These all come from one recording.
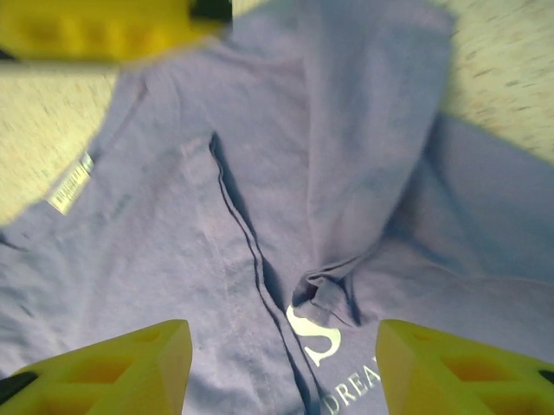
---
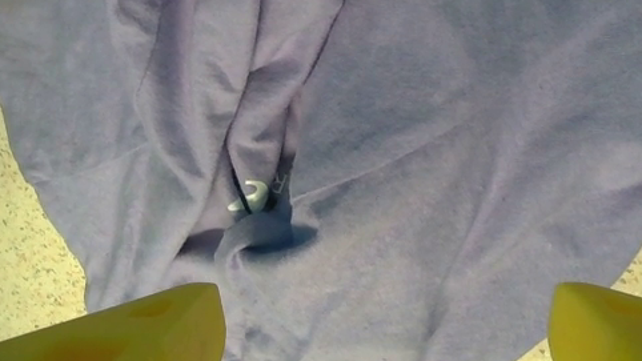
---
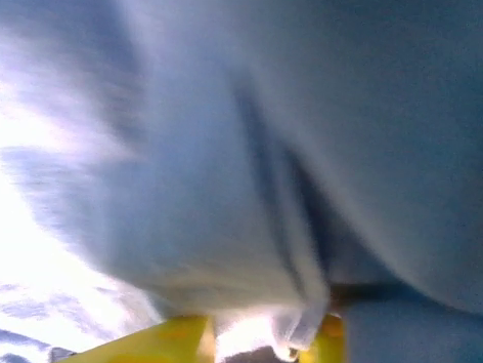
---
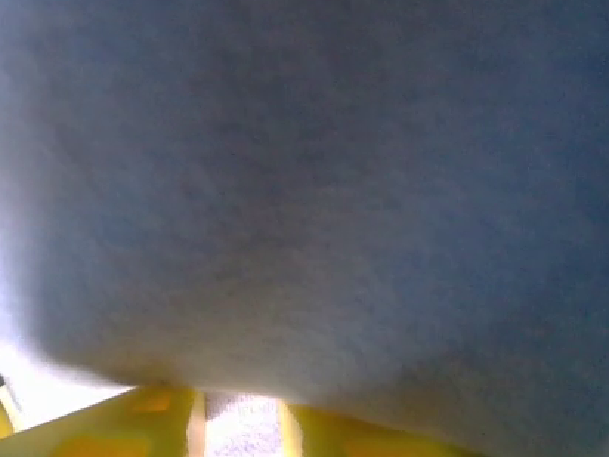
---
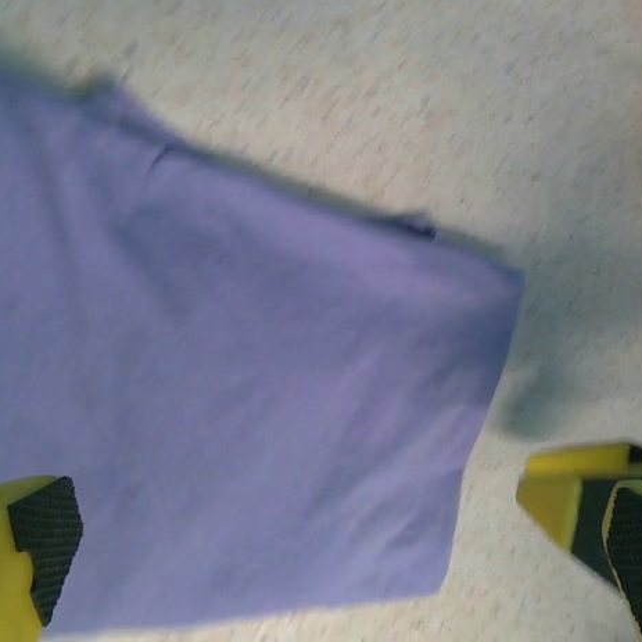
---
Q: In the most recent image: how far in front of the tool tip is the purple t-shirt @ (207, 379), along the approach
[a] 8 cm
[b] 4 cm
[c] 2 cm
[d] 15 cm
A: [d]
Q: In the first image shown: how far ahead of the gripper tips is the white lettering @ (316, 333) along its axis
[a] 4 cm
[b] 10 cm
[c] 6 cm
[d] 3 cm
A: [c]
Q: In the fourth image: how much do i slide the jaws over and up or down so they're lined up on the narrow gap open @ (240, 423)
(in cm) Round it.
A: 0 cm left, 1 cm down
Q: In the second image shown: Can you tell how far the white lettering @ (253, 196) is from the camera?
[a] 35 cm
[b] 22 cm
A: [b]
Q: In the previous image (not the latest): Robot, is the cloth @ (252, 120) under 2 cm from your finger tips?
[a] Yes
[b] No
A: [b]
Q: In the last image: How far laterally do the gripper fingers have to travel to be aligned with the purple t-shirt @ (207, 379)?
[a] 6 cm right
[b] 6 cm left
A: [b]
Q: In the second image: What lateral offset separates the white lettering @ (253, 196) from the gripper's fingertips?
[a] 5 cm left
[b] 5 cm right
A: [a]
